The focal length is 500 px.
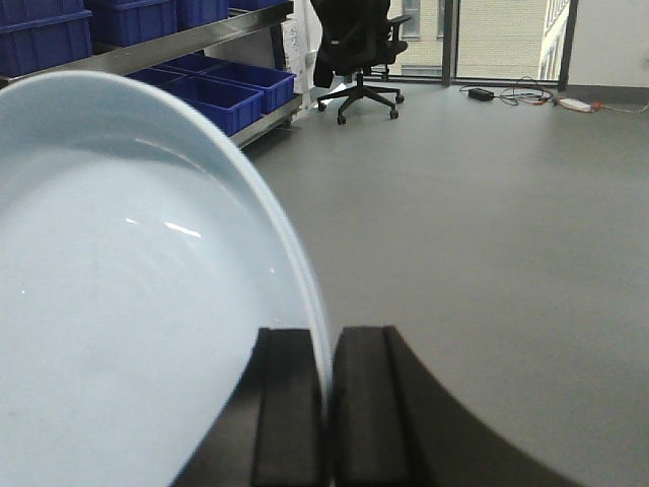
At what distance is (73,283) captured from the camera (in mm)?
159

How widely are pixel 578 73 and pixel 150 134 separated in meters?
3.81

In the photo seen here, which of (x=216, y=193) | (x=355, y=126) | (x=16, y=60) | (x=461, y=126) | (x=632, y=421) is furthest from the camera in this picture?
(x=355, y=126)

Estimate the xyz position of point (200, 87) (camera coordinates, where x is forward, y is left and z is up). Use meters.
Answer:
(2.918, 0.702, 0.802)

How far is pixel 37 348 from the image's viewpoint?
159 millimetres

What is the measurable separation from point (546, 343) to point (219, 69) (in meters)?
2.50

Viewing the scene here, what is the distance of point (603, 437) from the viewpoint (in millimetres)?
1148

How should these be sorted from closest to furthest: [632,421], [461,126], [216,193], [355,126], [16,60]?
[216,193] < [632,421] < [16,60] < [461,126] < [355,126]

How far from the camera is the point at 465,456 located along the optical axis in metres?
0.07

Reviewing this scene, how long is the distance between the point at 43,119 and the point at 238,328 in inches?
3.46

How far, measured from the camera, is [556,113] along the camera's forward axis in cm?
315.0

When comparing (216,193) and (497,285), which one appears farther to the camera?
(497,285)

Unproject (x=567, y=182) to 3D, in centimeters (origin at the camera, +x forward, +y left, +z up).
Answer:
(230.3, -112.0, 20.1)

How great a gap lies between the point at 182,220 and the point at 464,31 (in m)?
4.09

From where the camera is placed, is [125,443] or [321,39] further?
[321,39]

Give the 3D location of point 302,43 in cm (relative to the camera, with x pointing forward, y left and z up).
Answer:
(355.2, 13.4, 129.1)

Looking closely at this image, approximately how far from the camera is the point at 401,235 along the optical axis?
2007mm

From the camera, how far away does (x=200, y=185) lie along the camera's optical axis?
0.15m

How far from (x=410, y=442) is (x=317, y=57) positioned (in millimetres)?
3660

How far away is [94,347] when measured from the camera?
0.509 feet

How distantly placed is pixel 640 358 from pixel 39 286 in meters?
1.54

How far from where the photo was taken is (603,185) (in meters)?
2.24

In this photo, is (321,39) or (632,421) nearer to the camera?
(632,421)
